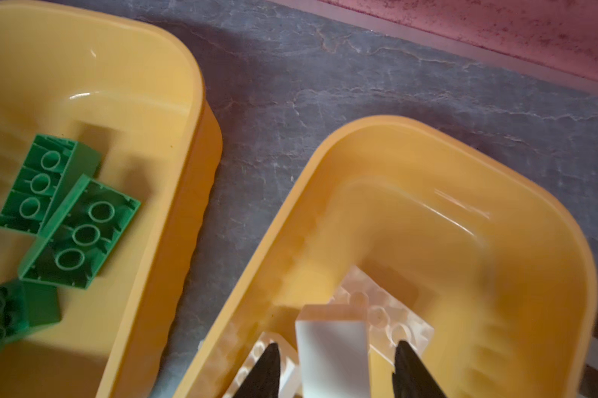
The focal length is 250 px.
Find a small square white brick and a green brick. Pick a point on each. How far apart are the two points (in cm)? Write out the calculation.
Small square white brick: pixel (331, 327), depth: about 10.8 cm
Green brick: pixel (77, 239), depth: about 16.4 cm
Difference in the image plane: about 16.8 cm
Depth difference = 16.4 - 10.8 = 5.6 cm
Distance = sqrt(difference in the image plane^2 + depth difference^2) = sqrt(16.8^2 + 5.6^2) = 17.7 cm
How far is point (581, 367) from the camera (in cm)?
12.2
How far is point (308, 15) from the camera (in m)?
0.238
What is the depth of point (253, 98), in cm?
21.8
